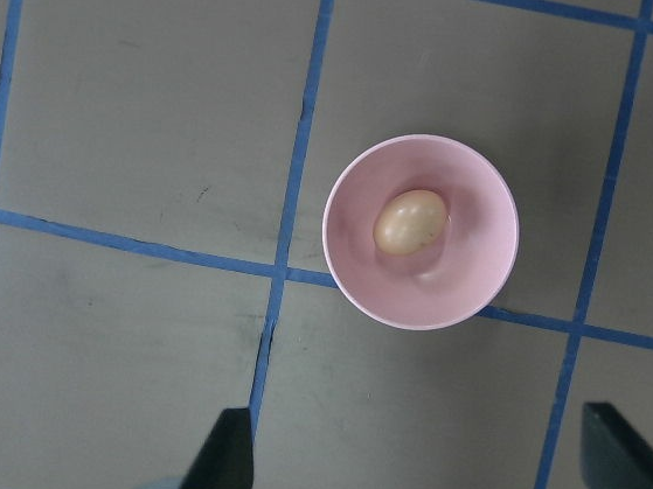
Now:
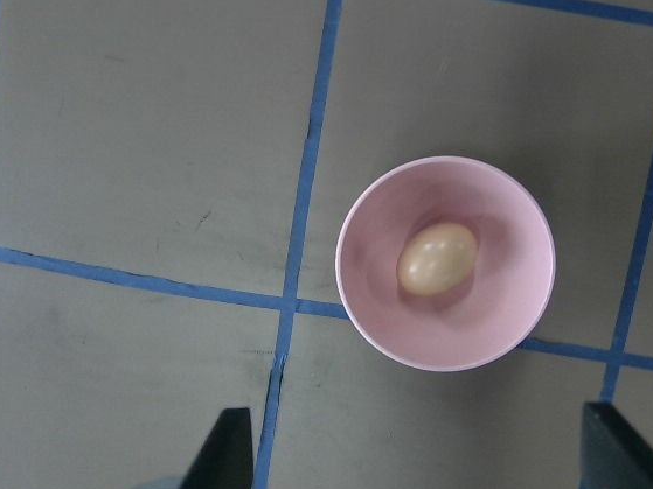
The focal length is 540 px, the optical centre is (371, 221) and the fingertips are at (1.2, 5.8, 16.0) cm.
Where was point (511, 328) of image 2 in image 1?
[478, 291]
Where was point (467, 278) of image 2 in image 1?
[438, 242]
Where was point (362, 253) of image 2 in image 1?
[346, 222]
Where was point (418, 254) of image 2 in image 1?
[393, 218]
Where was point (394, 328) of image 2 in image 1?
[373, 290]
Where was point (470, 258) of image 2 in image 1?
[439, 223]
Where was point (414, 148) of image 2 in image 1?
[396, 130]
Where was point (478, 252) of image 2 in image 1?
[448, 219]
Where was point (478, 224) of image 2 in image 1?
[448, 194]
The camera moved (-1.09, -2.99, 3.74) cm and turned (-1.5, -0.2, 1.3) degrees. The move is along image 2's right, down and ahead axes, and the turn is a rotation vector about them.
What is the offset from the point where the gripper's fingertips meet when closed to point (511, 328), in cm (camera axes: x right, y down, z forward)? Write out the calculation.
In image 1: (478, 291)
Lens distortion: small
With the camera's turn undone = (478, 291) rotated by (1.5, 0.2, -1.3) degrees = (481, 274)
Shift in y = 274 − 328 = -54 px
Pixels from centre = 274 − 221 = 53 px
Depth = (focal length × move down − pixels from centre × move ahead) / shift = (540 × (-2.99) − 53 × 3.74) / (-54) = (-1614.6 − 198.22) / (-54) = -1812.82 / (-54) = 33.6 cm
Right of the camera = (x − centre x) × depth / focal length = (511 − 371) × 33.6 / 540 = 8.7 cm
Down from the camera = (y − centre y) × depth / focal length = (328 − 221) × 33.6 / 540 = 6.7 cm
Offset = (right, down, depth) − fingertips = (8.7, 6.7, 33.6) − (1.2, 5.8, 16.0) = (7.5, 0.9, 17.6) cm
Would the fingertips close on that exact spot? no
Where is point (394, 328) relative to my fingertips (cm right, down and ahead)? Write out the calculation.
In image 1: (373, 290)
Lens distortion: small
With the camera's turn undone = (373, 290) rotated by (1.5, 0.2, -1.3) degrees = (376, 276)
Shift in y = 276 − 328 = -52 px
Pixels from centre = 276 − 221 = 55 px
Depth = (focal length × move down − pixels from centre × move ahead) / shift = (540 × (-2.99) − 55 × 3.74) / (-52) = (-1614.6 − 205.7) / (-52) = -1820.3 / (-52) = 35.0 cm
Right of the camera = (x − centre x) × depth / focal length = (394 − 371) × 35.0 / 540 = 1.5 cm
Down from the camera = (y − centre y) × depth / focal length = (328 − 221) × 35.0 / 540 = 6.9 cm
Offset = (right, down, depth) − fingertips = (1.5, 6.9, 35.0) − (1.2, 5.8, 16.0) = (0.3, 1.1, 19.0) cm
Would the fingertips close on that exact spot? no
